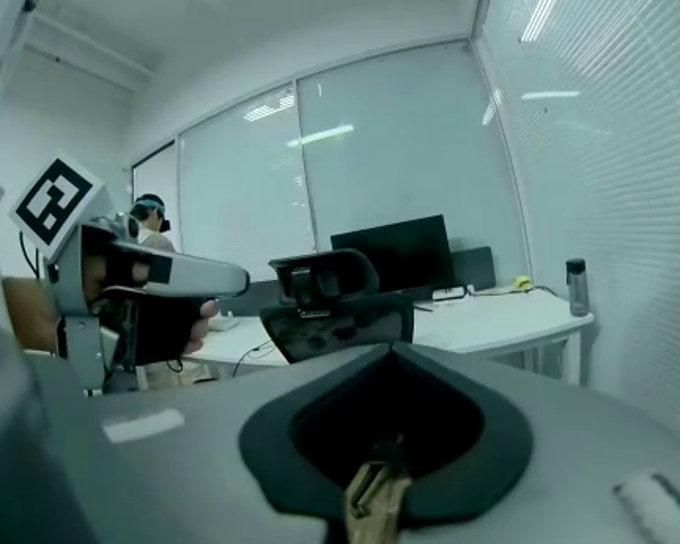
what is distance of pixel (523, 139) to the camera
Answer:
83.6 centimetres
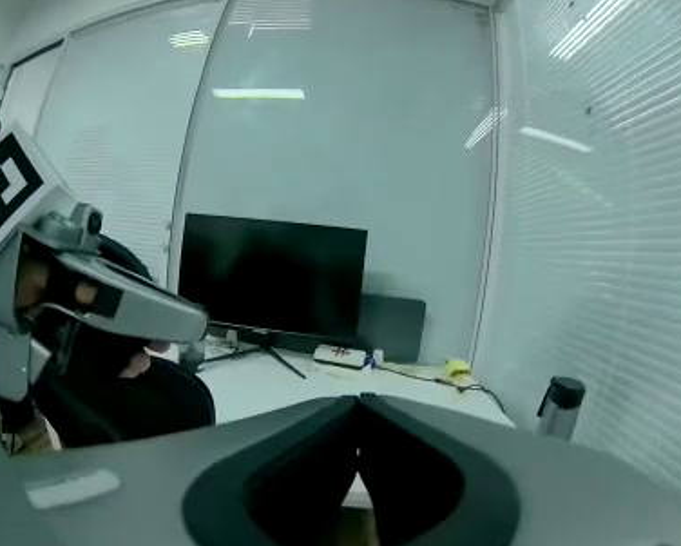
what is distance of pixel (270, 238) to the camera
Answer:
83.7 centimetres
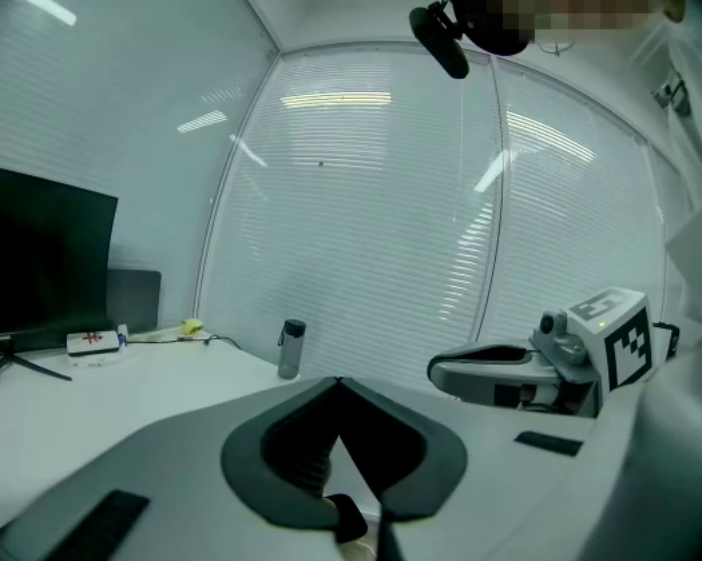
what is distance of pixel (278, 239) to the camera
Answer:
77.4 centimetres
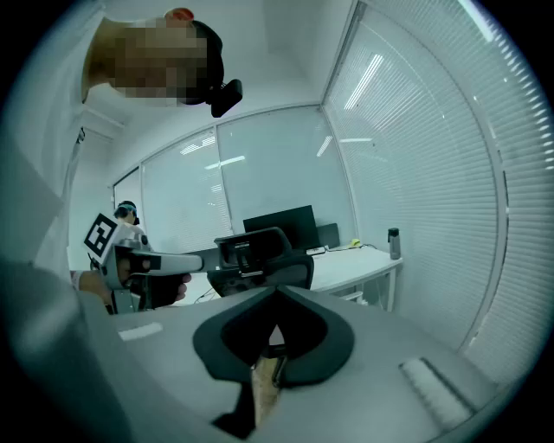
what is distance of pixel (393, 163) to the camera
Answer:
63.6 centimetres
